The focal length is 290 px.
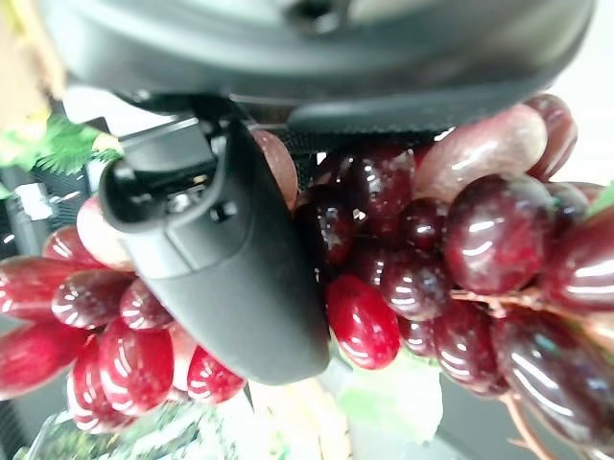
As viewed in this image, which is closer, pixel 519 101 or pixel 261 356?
pixel 519 101

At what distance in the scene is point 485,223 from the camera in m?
0.07

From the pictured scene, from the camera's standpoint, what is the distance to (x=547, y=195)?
0.243ft

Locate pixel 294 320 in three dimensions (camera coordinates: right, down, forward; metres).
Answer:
(-0.003, 0.021, 0.074)

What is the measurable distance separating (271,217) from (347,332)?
0.139 ft

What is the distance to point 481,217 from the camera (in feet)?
0.24

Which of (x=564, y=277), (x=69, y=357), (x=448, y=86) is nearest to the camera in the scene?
(x=448, y=86)

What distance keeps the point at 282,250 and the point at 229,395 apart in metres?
0.07

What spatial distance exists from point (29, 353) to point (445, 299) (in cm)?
13.0

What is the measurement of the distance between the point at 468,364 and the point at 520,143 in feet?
0.21

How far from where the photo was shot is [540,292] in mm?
74

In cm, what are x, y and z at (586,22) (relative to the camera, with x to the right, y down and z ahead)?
(4.5, -3.5, 4.5)

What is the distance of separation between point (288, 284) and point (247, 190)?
0.084ft

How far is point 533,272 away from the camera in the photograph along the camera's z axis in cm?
7.2

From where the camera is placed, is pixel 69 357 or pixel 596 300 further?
pixel 69 357

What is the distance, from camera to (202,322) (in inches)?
2.60

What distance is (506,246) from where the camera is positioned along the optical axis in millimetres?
70

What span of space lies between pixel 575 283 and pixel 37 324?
0.506ft

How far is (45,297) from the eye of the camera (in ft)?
0.30

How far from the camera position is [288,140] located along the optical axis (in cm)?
8.7

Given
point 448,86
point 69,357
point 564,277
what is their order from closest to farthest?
point 448,86 < point 564,277 < point 69,357

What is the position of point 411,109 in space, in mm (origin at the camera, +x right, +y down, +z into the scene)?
(19, -23, 52)

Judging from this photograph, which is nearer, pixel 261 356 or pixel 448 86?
pixel 448 86
